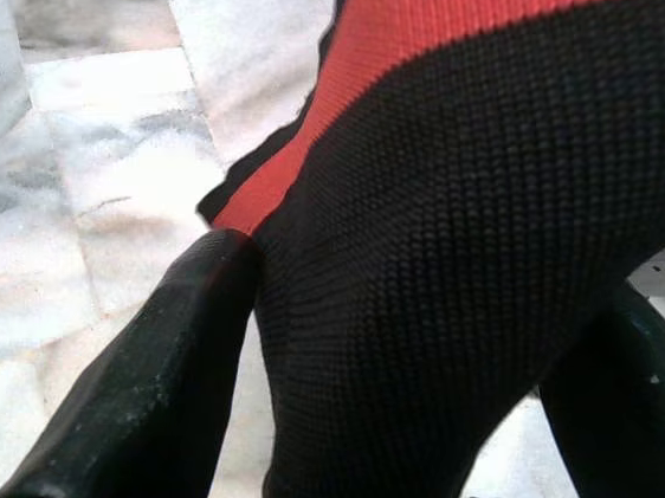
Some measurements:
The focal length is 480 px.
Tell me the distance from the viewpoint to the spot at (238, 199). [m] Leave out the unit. 0.126
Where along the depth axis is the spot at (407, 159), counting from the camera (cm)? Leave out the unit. 5.8
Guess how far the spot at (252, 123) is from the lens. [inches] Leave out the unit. 35.8
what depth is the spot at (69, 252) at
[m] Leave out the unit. 0.825
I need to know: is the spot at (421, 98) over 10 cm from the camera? no
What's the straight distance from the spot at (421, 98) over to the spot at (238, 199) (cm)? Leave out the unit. 7.7
